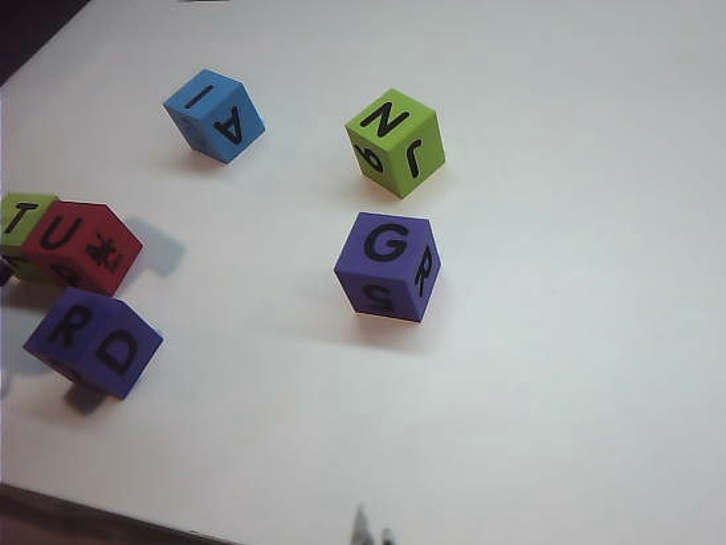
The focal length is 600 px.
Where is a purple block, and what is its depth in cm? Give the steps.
Location: (387, 268)
Edges: (379, 315), (395, 217)
Size in the image = sqrt((395 - 379)**2 + (315 - 217)**2) = 99 px
Real size ~ 6.8 cm
Distance from the camera = focal length * real size / size in the image = 600 * 6.8 / 99 = 41.2 cm
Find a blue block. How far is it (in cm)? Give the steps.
Location: (213, 112)
Edges: (187, 139), (246, 90)
Size in the image = sqrt((246 - 187)**2 + (139 - 90)**2) = 77 px
Real size ~ 7.0 cm
Distance from the camera = focal length * real size / size in the image = 600 * 7.0 / 77 = 54.5 cm
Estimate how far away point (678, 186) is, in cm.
43.8
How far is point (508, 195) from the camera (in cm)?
46.2
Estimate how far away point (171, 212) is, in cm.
51.7
